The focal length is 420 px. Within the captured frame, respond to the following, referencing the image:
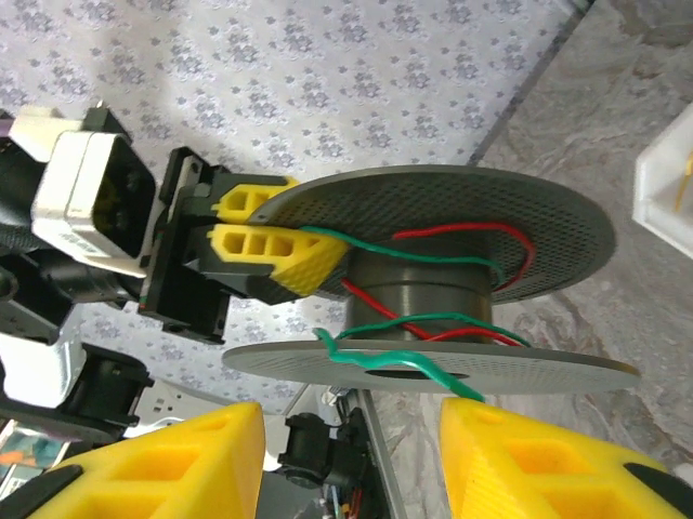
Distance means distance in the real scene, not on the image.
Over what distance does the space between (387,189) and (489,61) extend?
671mm

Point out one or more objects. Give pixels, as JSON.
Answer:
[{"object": "red wire", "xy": [466, 227]}, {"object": "thin green cable", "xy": [400, 361]}]

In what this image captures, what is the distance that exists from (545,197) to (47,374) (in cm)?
44.8

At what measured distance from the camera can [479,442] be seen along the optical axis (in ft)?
0.230

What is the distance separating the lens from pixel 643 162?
36.0 centimetres

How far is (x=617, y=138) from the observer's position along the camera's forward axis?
1.613 feet

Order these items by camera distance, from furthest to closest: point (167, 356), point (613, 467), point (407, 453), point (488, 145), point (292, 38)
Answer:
point (167, 356)
point (488, 145)
point (292, 38)
point (407, 453)
point (613, 467)

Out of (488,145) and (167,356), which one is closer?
(488,145)

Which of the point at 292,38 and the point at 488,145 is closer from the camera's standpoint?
the point at 292,38

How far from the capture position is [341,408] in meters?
0.758

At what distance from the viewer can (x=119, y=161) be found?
6.57 inches

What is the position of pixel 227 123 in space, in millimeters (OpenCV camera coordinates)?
(-196, -223, 690)

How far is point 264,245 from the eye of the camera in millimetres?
209

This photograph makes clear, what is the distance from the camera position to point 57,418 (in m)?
0.441

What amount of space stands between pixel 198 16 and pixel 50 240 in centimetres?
58.1

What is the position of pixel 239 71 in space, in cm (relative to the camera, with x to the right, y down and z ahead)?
(-17.0, -29.5, 65.9)

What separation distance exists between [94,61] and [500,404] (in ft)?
2.394

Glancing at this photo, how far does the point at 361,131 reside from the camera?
732 mm
